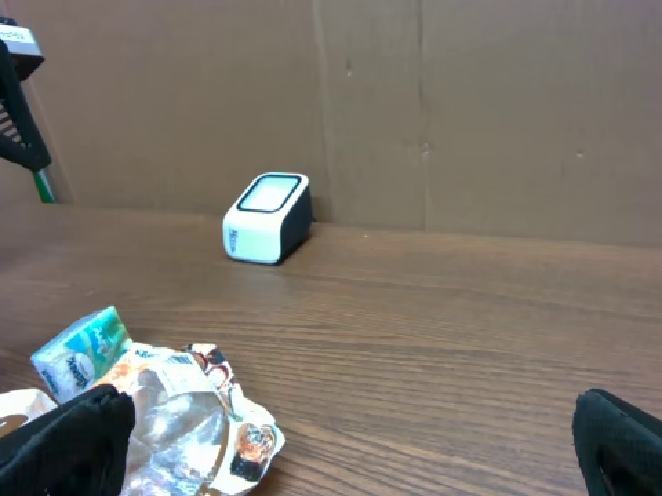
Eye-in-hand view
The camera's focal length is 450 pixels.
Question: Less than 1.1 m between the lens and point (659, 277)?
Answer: yes

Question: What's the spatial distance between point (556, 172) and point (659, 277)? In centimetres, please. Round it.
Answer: 17 cm

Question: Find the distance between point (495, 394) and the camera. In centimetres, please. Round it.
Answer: 34 cm

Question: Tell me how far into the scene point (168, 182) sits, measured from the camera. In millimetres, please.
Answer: 838 mm

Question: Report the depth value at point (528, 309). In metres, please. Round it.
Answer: 0.44 m

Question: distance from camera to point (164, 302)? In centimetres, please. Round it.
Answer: 53 cm

